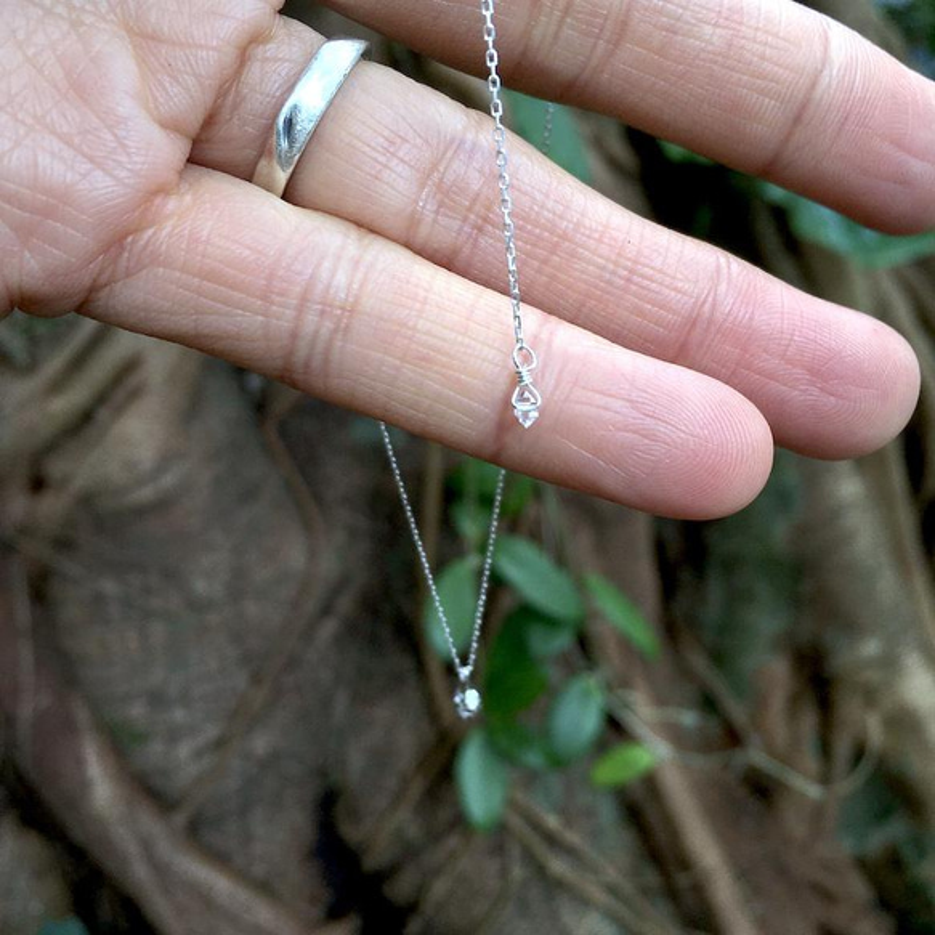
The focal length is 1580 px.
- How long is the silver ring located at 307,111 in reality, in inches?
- My estimate is 0.8 inches.
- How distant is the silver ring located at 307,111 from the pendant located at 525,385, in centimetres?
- 4.0 centimetres or so.
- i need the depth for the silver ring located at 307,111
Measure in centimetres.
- I'd estimate 17.9 centimetres.
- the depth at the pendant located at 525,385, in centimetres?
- Roughly 17.5 centimetres from the viewpoint.
